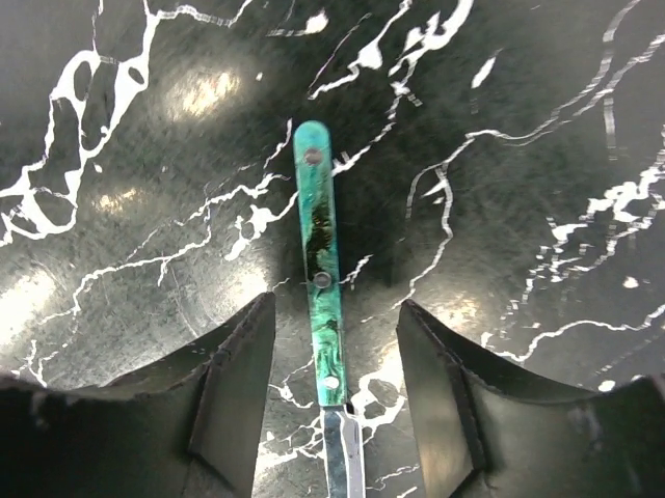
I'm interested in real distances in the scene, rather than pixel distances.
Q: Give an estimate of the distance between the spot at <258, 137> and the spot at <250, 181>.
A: ~1.6 centimetres
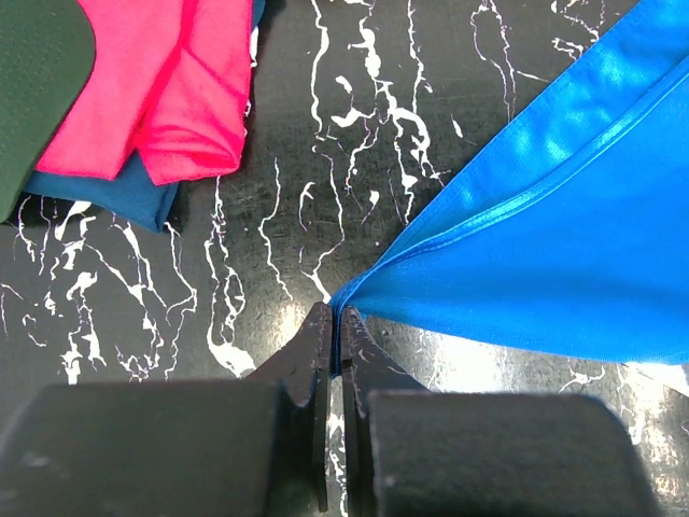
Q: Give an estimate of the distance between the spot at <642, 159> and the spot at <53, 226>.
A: ~33.5 centimetres
